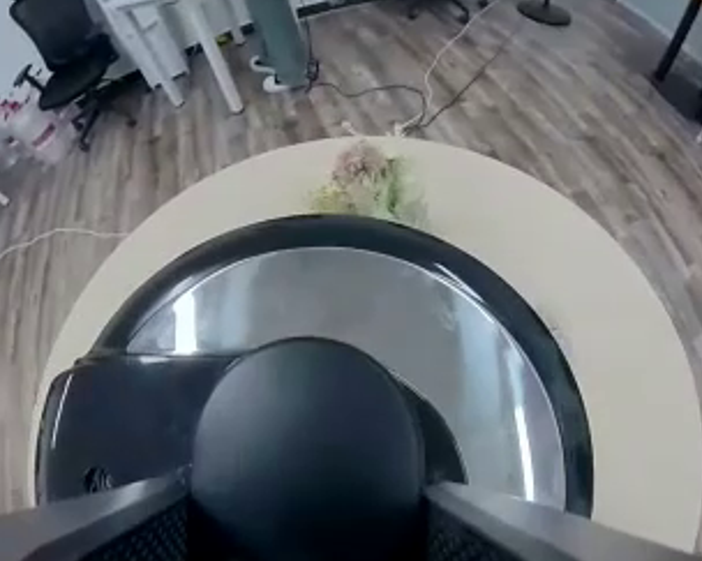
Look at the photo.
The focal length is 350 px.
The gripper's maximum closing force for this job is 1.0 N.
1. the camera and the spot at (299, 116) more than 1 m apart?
Yes
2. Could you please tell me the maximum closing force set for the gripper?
1.0 N
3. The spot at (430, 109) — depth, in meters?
1.78 m
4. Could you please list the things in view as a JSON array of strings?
["black knob", "round shiny lid-like object", "beige table", "flowers", "office chair", "cables", "wood-look floor", "gripper fingers"]
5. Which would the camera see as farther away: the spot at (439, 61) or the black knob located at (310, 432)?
The spot at (439, 61)
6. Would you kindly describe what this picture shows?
A gripper is positioned over a shiny black and silver round object with a dark knob, resting on a table in a room with a wood-look floor.
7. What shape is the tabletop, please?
Round
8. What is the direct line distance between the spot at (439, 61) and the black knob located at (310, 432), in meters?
2.46 m
